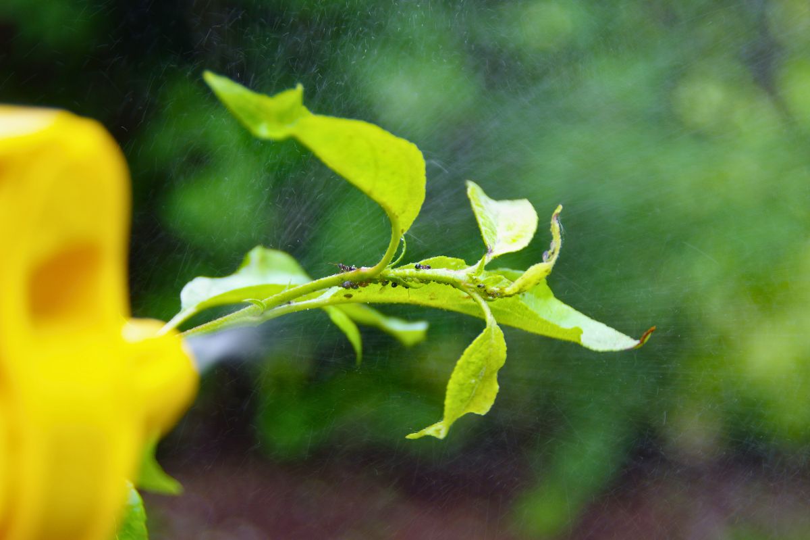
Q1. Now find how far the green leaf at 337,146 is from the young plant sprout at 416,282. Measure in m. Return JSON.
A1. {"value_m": 0.064}

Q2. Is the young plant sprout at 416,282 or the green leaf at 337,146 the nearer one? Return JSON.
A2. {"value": "green leaf"}

